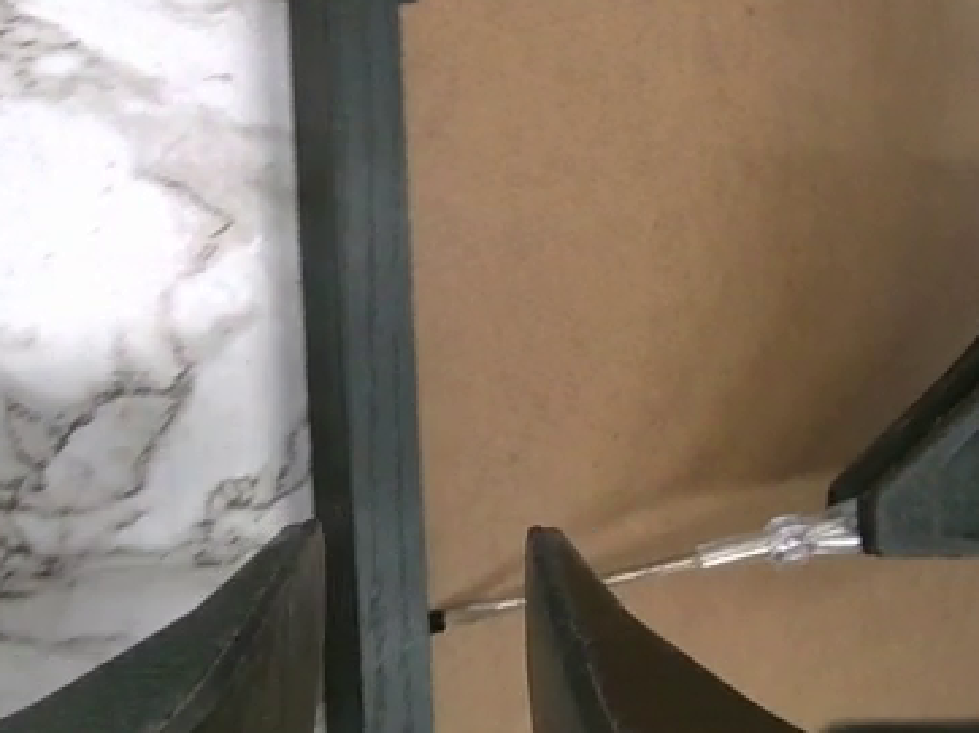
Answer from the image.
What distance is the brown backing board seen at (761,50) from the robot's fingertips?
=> 0.159 metres
